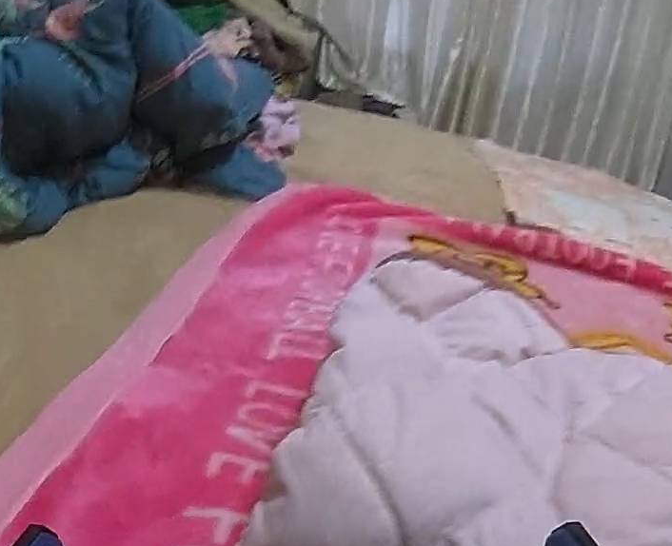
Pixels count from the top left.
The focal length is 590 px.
farther item, the spot at (88, 513) vs the spot at (621, 225):
The spot at (621, 225)
the spot at (501, 453) observed depth:
25.2cm
line length the spot at (366, 239) to the spot at (235, 340):
30.9cm
